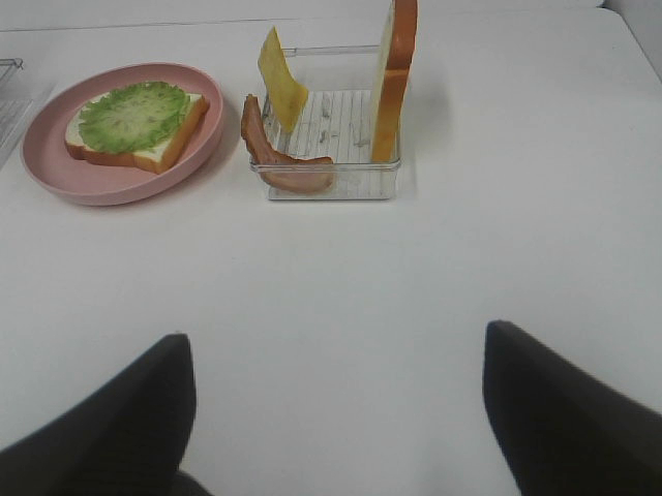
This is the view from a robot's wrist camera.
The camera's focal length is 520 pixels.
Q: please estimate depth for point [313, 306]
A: 40.5 centimeters.
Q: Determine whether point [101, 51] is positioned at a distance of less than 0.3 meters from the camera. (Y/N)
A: N.
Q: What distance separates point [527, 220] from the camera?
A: 44.6 centimeters.
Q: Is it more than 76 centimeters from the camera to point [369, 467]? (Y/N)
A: N.
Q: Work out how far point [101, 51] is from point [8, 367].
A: 43.1 centimeters.
